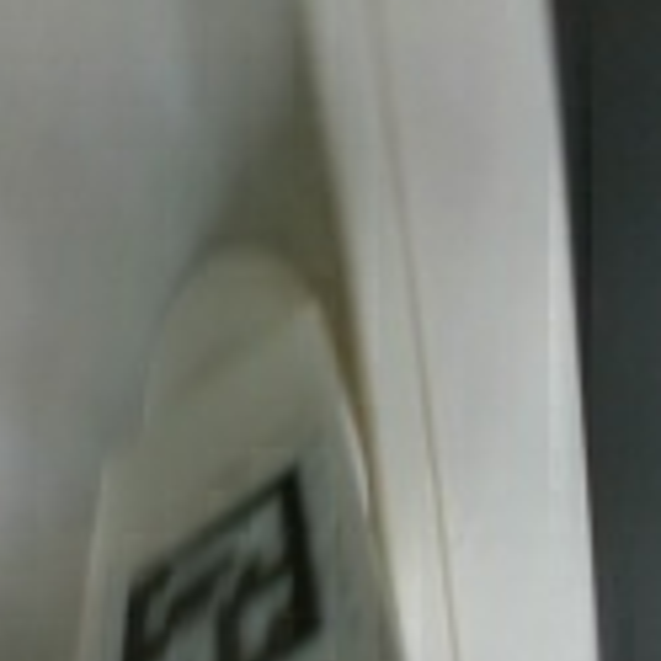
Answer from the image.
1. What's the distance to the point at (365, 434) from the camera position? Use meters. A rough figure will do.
0.12
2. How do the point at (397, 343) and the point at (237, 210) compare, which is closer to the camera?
point at (397, 343)
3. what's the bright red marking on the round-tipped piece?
the marking isn't red, it's black.
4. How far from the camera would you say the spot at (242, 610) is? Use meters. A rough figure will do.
0.08
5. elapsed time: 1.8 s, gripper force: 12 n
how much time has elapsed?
1.8 s
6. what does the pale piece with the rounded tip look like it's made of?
it looks like smooth plastic, though the blur makes it hard to be sure.
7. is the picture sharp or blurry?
pretty blurry
